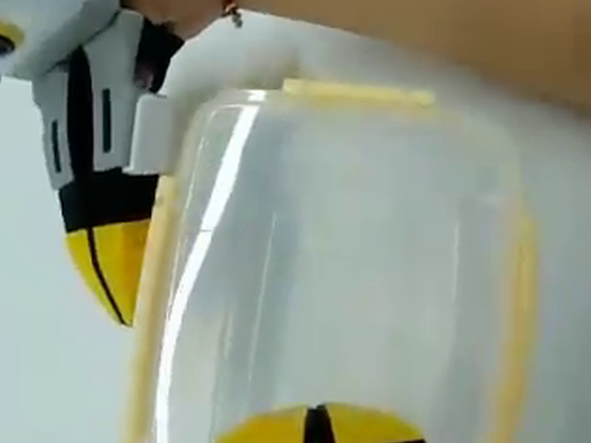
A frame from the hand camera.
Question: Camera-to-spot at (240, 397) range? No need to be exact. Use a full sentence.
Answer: Looking through the camera, the spot at (240, 397) is about 20 cm away.

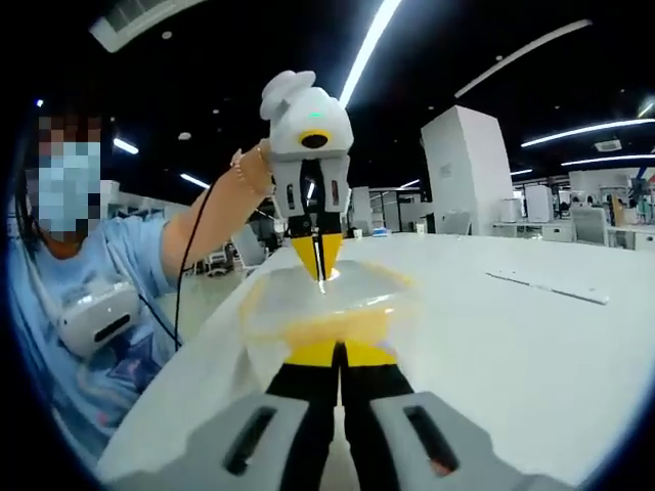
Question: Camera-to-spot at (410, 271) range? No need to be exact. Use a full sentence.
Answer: Looking through the camera, the spot at (410, 271) is about 53 cm away.

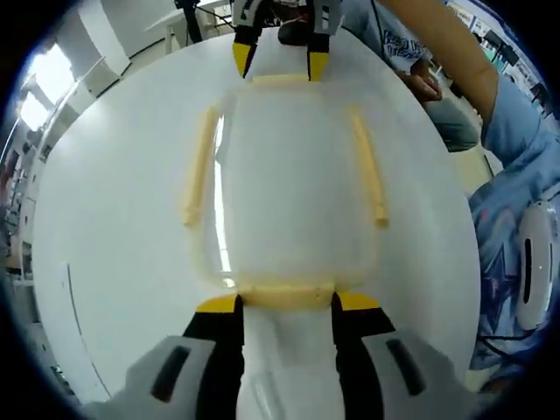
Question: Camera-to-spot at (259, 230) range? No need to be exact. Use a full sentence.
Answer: Looking through the camera, the spot at (259, 230) is about 13 cm away.

